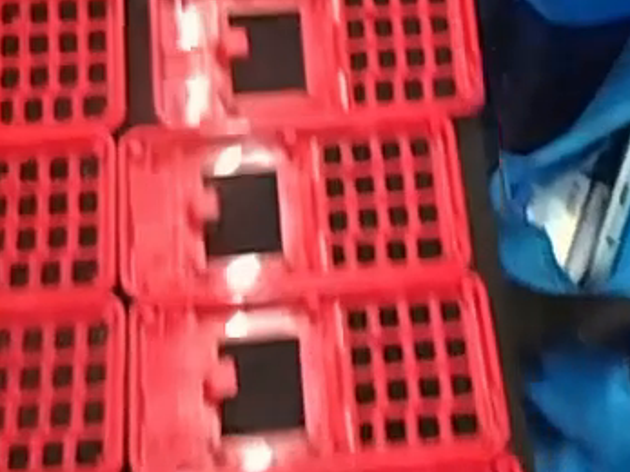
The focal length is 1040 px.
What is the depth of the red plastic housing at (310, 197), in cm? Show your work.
Opposite edges: (117, 222), (469, 211)
Physical size ~ 12.9 cm
Apparent size = sqrt((469 - 117)**2 + (222 - 211)**2) = 352 px
Depth = focal length * physical size / apparent size = 1040 * 12.9 / 352 = 38.1 cm
